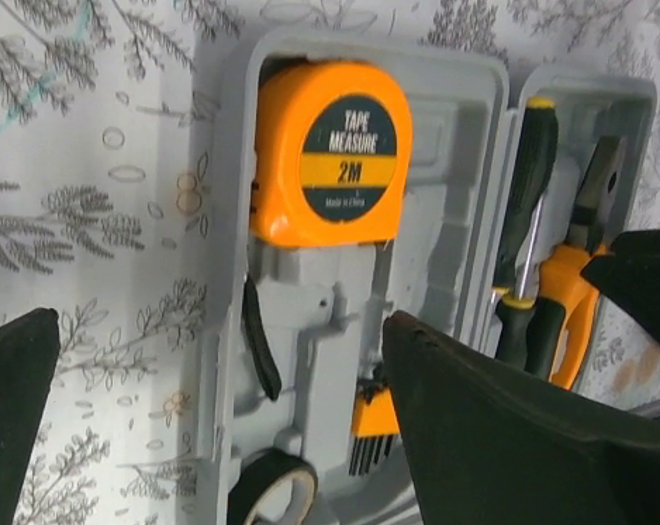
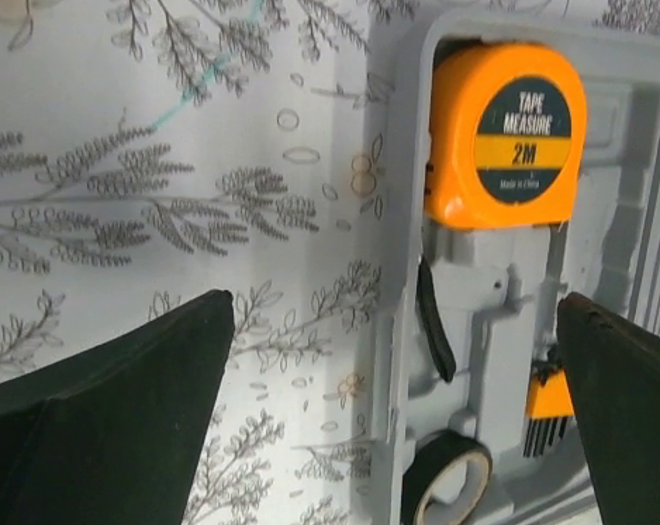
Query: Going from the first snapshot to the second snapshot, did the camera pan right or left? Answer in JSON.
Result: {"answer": "left"}
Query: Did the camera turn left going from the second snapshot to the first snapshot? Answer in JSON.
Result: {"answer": "no"}
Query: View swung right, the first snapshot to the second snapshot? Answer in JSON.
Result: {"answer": "no"}
